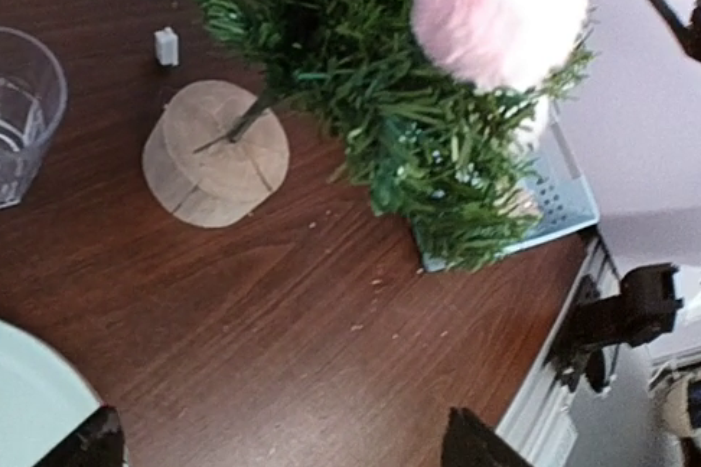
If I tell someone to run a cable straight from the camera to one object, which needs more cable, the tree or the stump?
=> the stump
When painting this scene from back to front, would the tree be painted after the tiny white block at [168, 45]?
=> yes
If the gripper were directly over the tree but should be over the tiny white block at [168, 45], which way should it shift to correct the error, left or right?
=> left
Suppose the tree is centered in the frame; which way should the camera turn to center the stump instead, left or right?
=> left
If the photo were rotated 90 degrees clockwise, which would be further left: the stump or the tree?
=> the stump
